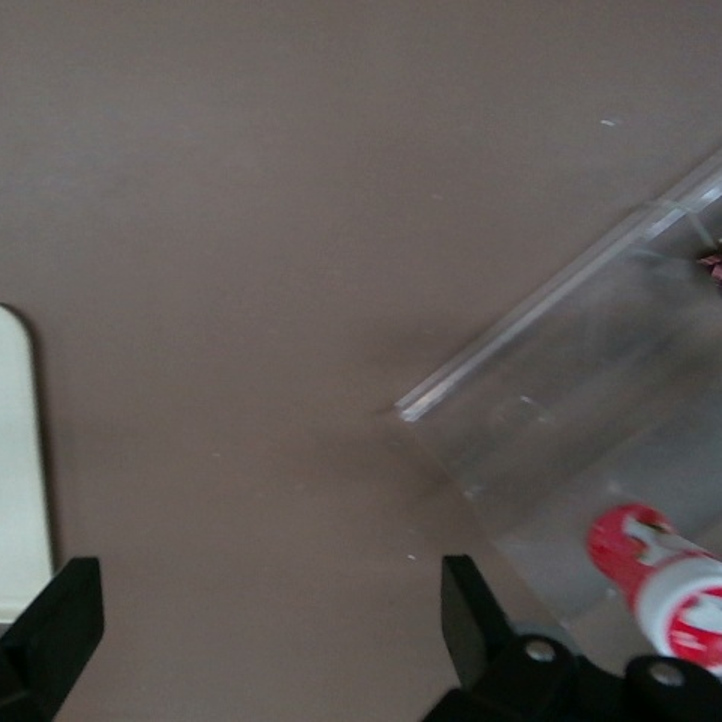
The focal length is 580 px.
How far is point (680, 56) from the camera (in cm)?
38.2
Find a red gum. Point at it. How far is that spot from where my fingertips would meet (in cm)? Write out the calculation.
Where the fingertips would meet: pixel (274, 561), depth ≈ 15.5 cm
Red gum: pixel (680, 588), depth ≈ 27.5 cm
Forward = object depth − fingertip depth = 27.5 − 15.5 = 12.0 cm
Right of the fingertips ≈ 18.7 cm
Down from the fingertips ≈ 5.6 cm
Distance = √(forward² + right² + down²) = √(12.0² + 18.7² + 5.6²) = 22.9 cm
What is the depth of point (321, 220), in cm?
41.1
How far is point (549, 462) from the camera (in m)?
0.44
